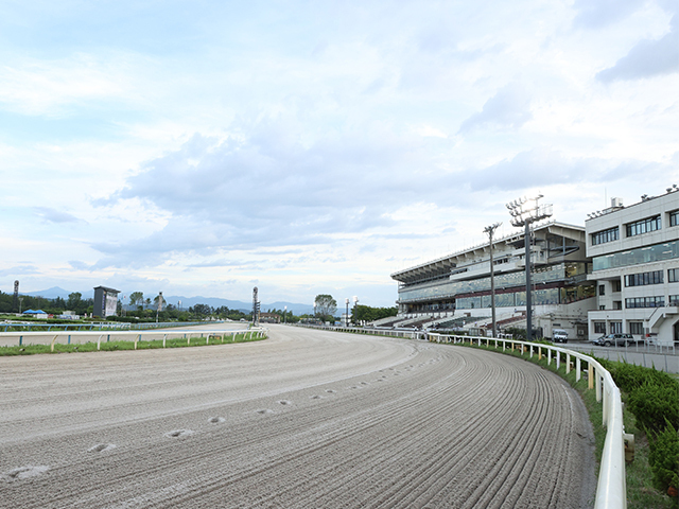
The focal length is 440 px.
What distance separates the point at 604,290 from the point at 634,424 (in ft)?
190

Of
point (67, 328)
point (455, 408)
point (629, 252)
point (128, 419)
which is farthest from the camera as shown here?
point (629, 252)

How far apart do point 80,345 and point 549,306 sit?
6418 centimetres

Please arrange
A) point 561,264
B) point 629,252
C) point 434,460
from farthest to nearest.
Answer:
point 561,264 → point 629,252 → point 434,460

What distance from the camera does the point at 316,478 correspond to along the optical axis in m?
4.65

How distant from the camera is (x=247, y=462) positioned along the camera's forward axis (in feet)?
16.6

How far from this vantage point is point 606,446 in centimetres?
390

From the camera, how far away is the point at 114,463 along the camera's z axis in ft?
15.9

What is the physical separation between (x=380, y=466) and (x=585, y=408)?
6.32m

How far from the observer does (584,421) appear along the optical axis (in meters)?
8.02

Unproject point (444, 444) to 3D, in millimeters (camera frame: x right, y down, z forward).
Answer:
(1442, 2628, 6066)

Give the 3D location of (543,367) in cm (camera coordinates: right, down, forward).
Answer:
(855, 473, 1841)

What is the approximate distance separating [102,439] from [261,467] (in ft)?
7.79

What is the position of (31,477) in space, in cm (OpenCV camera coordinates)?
(-308, 223, 439)

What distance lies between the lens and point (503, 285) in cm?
7869

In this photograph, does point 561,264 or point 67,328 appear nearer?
point 67,328

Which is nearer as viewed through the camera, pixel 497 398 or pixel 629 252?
pixel 497 398

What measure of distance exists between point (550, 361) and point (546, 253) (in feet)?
197

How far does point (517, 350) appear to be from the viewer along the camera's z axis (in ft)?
83.7

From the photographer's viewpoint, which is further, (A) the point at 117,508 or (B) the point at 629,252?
(B) the point at 629,252

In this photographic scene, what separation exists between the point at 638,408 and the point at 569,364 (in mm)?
9162

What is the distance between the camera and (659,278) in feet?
153

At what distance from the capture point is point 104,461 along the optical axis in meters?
4.91
